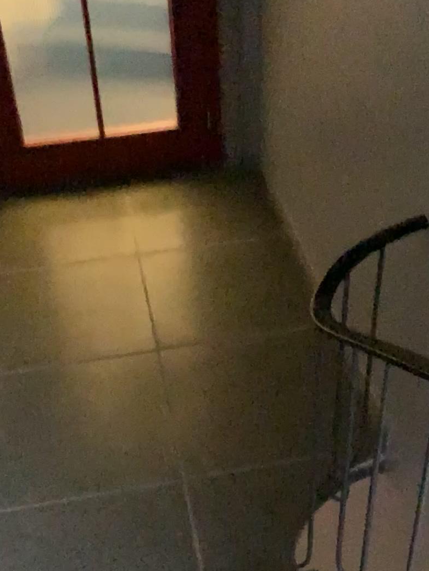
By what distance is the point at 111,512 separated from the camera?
2752mm

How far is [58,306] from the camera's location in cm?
363

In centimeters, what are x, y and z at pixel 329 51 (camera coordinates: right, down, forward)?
(36, -74, 285)

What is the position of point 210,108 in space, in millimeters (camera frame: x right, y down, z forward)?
(-18, -850, 4339)

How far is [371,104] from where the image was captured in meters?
2.53

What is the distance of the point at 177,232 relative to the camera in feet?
13.3

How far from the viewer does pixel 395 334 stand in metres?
2.51

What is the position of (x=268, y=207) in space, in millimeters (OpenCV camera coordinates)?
(250, -359, 4127)

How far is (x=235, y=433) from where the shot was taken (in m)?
2.99

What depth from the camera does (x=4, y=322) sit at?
11.6ft

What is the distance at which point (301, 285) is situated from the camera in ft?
11.5

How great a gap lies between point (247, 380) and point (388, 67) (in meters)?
1.30

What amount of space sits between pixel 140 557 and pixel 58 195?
222 cm

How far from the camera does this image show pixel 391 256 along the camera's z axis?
99.6 inches
